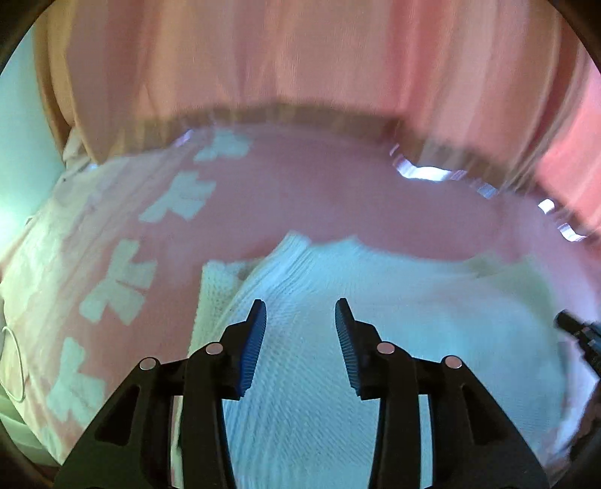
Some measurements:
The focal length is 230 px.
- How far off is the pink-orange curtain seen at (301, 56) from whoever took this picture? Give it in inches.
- 11.0 inches.
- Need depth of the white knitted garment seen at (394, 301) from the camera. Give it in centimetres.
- 20.1 centimetres.
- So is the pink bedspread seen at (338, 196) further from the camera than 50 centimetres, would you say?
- No.
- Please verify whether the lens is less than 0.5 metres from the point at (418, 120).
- Yes.
